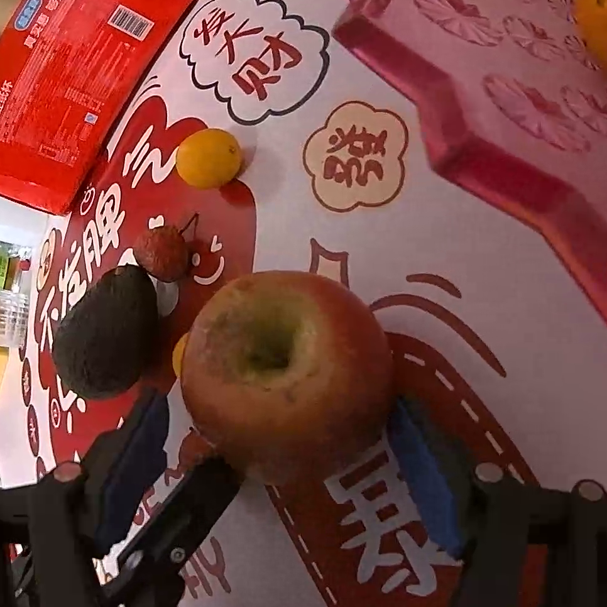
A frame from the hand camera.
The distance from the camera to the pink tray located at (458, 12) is 0.081 m.
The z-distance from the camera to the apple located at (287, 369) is 0.096 m.
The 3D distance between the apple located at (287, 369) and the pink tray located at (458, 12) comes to 0.114 m.
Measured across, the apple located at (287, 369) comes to 0.057 m.
